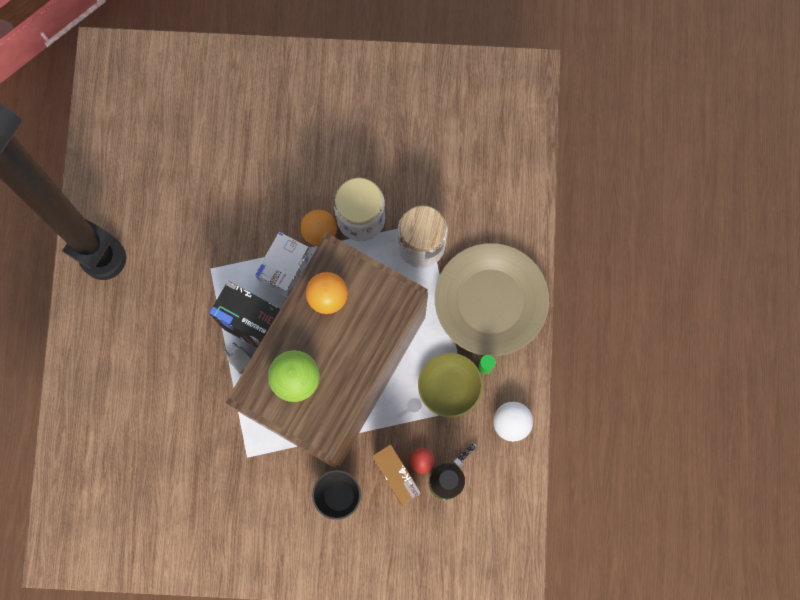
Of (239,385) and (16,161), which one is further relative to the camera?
(239,385)

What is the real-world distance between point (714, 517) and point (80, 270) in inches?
61.11

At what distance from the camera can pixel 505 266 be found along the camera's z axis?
215.6 centimetres

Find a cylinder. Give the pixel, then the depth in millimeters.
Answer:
[486, 364], 2071 millimeters

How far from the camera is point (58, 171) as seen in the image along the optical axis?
9.778ft

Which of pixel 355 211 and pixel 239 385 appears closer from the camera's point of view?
pixel 239 385

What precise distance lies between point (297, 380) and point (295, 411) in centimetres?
8.1

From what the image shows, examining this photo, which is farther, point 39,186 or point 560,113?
point 560,113

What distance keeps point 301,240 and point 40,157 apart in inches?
43.32

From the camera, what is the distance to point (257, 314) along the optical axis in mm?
1972

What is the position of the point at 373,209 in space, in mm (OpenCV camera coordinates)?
(-44, -151, 2052)

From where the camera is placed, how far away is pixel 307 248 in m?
2.089

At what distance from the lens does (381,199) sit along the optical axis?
205.6cm

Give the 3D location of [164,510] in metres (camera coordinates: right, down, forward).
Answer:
(-0.401, 0.358, 2.089)

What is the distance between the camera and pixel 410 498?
1.925 metres

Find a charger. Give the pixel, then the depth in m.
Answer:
(238, 358), 2.111 m

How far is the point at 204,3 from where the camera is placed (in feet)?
10.030

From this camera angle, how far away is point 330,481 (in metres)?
2.078

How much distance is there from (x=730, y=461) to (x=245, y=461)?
1280 millimetres
